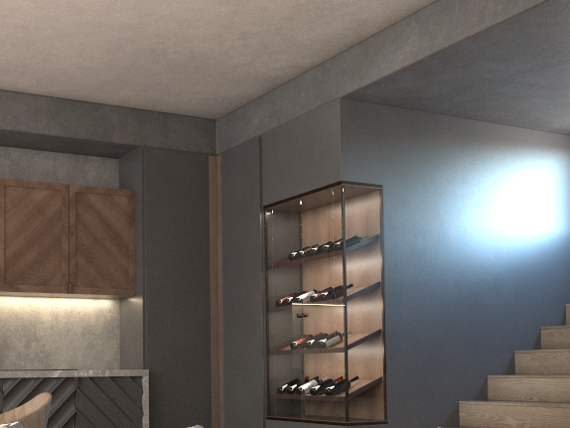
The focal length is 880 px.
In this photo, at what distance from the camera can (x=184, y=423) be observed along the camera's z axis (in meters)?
6.89

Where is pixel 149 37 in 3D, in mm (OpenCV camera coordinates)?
(-865, -1114, 5695)

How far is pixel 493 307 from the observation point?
6.56m

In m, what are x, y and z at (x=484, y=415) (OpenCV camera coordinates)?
(1.37, 1.38, 6.04)

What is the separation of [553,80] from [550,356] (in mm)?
1895

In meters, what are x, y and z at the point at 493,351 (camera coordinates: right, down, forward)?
(1.52, 1.00, 6.50)

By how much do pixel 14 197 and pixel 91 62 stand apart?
1.28m

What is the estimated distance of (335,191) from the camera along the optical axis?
6048 millimetres

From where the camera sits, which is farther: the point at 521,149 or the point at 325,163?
the point at 521,149

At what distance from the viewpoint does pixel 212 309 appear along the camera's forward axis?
720 cm

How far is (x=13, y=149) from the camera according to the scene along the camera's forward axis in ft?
23.1

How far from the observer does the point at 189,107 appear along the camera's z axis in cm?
719

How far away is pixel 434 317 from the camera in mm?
6242

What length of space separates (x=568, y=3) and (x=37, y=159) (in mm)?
4230

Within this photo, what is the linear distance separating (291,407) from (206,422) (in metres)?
1.05

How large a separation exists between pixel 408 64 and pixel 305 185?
1227 millimetres

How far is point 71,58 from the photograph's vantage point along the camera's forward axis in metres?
5.99

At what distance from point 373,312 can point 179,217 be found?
2.00m

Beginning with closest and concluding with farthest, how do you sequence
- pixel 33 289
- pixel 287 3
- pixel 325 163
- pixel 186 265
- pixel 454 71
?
pixel 287 3, pixel 454 71, pixel 325 163, pixel 33 289, pixel 186 265

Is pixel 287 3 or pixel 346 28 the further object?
pixel 346 28

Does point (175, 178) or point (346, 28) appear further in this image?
point (175, 178)

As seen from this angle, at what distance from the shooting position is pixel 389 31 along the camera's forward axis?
569cm

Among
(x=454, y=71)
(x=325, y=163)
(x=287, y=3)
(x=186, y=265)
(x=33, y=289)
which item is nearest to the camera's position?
(x=287, y=3)
